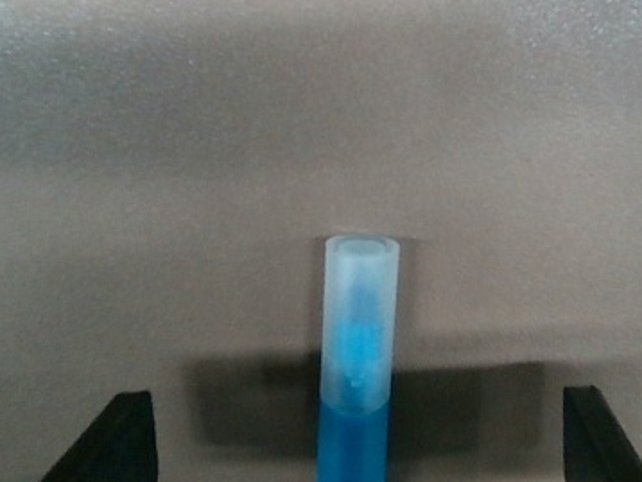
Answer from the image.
Q1. In the wrist camera's image, what's the vertical gap between the blue marker seen at <359, 296> and the gripper's pointing direction?
A1. 3.2 centimetres up.

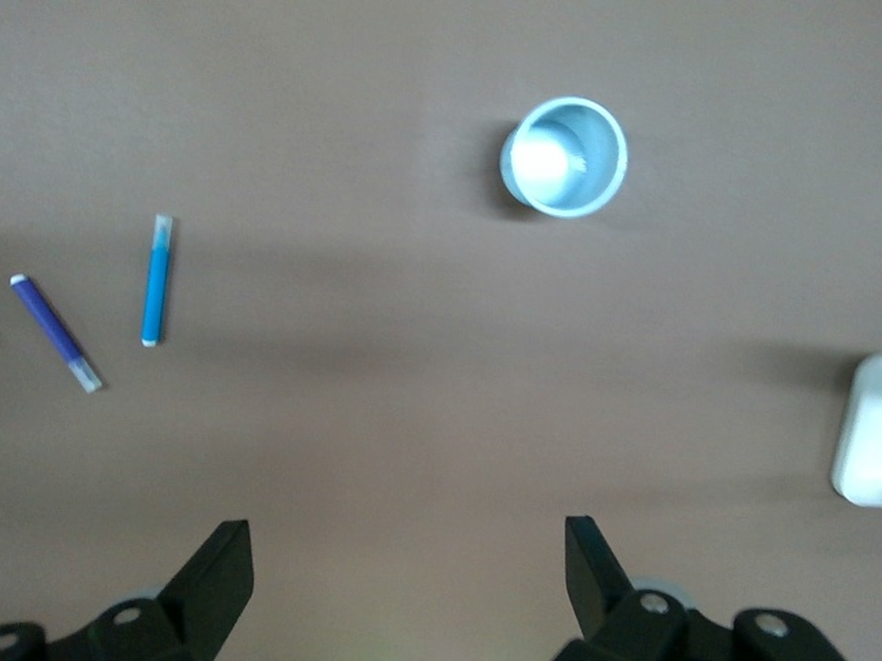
Q2. In the wrist camera's image, what's the vertical gap between the pale blue cup seen at <565, 154> and the gripper's pointing direction?
A2. 18.7 centimetres up.

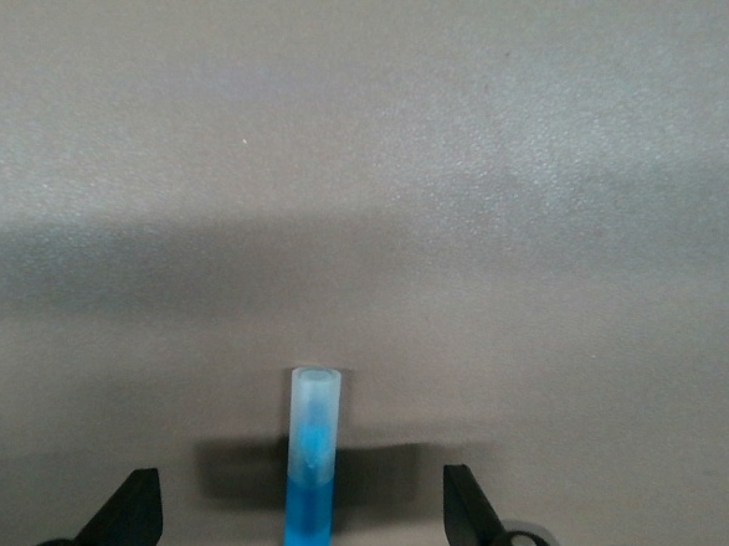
Q3. In the wrist camera's image, what's the vertical gap between the blue marker seen at <316, 385> and the gripper's pointing direction?
A3. 3.5 centimetres up.

